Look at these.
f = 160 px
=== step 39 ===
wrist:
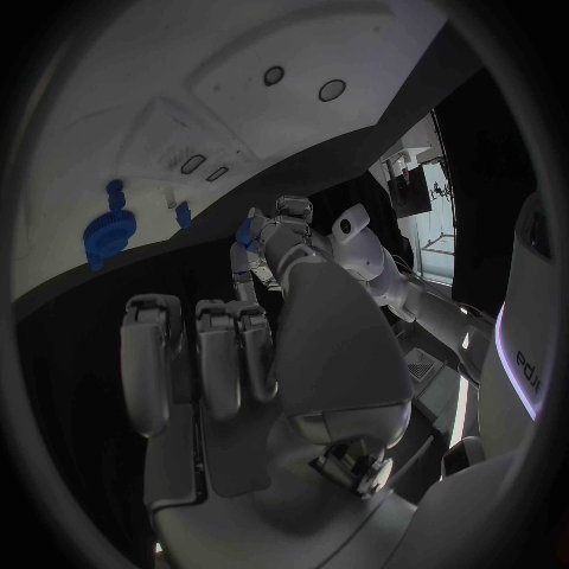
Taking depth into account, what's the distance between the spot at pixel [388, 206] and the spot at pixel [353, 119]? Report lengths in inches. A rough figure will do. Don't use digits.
Fifty-seven inches
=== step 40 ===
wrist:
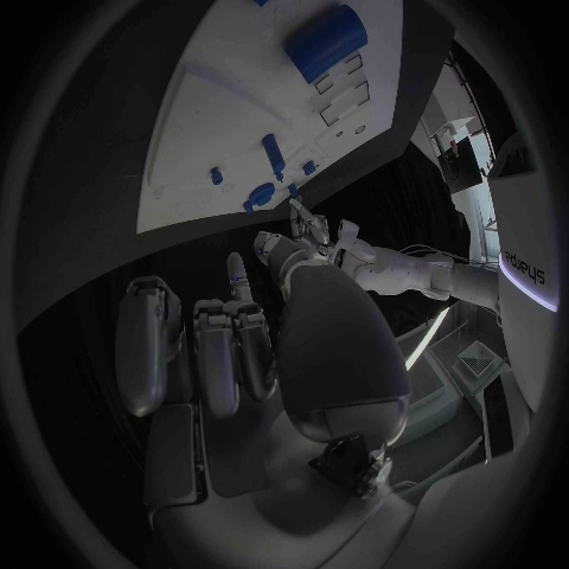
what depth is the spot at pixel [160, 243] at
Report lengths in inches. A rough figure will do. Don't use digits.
Eleven inches
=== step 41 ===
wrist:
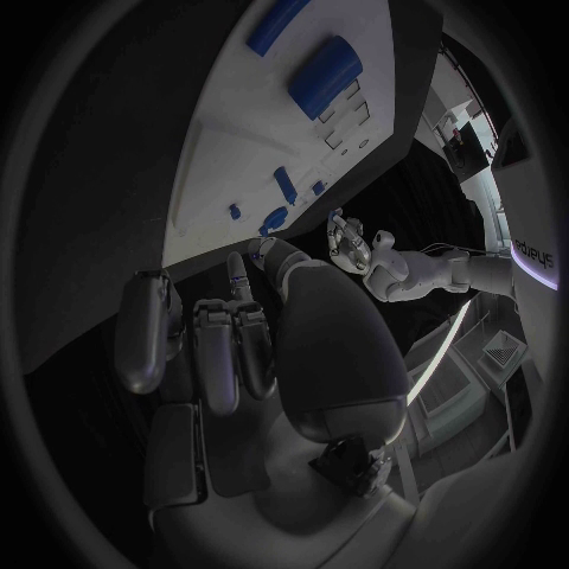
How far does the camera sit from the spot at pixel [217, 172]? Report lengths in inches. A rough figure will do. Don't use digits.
Five inches
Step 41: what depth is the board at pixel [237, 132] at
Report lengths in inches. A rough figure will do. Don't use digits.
Four inches
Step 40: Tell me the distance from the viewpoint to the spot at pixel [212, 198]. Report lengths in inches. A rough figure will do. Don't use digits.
Ten inches
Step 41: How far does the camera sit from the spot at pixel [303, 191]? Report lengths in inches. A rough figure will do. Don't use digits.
Thirteen inches
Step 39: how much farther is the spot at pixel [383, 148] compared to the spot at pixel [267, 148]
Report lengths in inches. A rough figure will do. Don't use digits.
Four inches
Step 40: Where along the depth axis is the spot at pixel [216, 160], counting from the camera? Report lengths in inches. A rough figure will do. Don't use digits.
Six inches
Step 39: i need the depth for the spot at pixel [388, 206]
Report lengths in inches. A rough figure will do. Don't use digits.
Forty-seven inches
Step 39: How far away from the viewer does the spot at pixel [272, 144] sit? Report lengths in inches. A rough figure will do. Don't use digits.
Six inches
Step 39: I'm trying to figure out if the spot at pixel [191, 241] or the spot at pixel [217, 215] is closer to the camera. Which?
The spot at pixel [217, 215]
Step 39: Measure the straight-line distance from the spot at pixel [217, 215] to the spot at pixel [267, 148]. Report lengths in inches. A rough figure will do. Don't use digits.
Nine inches
